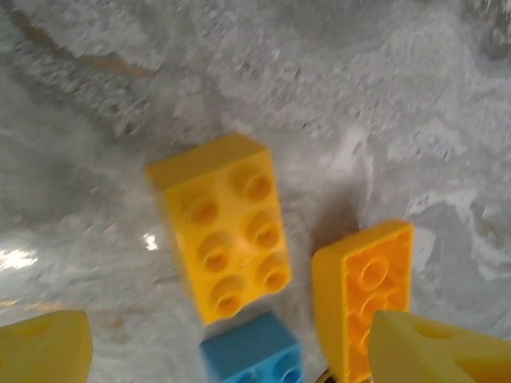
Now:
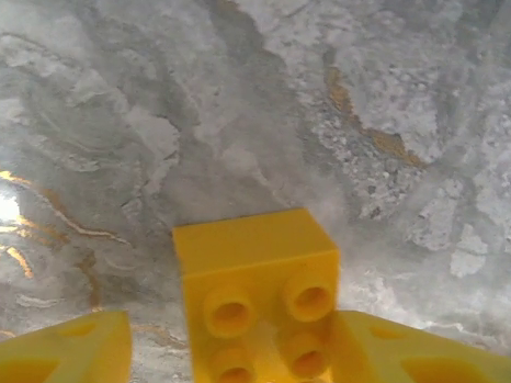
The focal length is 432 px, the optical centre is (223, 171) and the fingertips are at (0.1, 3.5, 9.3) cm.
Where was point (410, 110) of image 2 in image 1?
[113, 28]
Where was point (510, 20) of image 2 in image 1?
out of view
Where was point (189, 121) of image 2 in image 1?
out of view
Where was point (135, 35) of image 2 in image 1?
out of view
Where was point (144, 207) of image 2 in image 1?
out of view
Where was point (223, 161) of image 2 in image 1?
out of view
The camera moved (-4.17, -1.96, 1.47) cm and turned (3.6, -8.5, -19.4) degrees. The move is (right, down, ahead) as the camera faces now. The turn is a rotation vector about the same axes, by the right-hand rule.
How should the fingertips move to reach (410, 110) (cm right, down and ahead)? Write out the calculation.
Same point in image 1: (113, 28)
Lens distortion: small
Corrected for the turn = (113, 28) rotated by (-3.6, 8.5, 19.4) degrees = (226, 43)
Disparity in x = 226 - 410 = -184 px
Pixels from centre = 226 - 223 = 3 px
Depth = (focal length * move right - pixels from centre * move ahead) / disparity = (432 * (-4.17) - 3 * 1.47) / (-184) = (-1801.44 - 4.41) / (-184) = -1805.85 / (-184) = 9.8 cm
Right of the camera = (x - centre x) * depth / focal length = (410 - 223) * 9.8 / 432 = 4.2 cm
Down from the camera = (y - centre y) * depth / focal length = (110 - 171) * 9.8 / 432 = -1.4 cm
From the fingertips = (right, down, depth) - fingertips = (4.2, -1.4, 9.8) - (0.1, 3.5, 9.3) = (4.1, -4.9, 0.5) cm
Between the fingers? no
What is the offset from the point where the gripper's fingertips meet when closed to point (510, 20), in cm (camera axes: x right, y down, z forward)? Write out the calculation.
Same point in image 1: out of view, so can't triangulate
Depth: about 9.3 cm
Right of the camera = (x - centre x) * depth / focal length = (510 - 223) * 9.3 / 432 = 6.2 cm
Down from the camera = (y - centre y) * depth / focal length = (20 - 171) * 9.3 / 432 = -3.3 cm
From the fingertips = (right, down, depth) - fingertips = (6.2, -3.3, 9.3) - (0.1, 3.5, 9.3) = (6.1, -6.8, 0.0) cm
Between the fingers? no
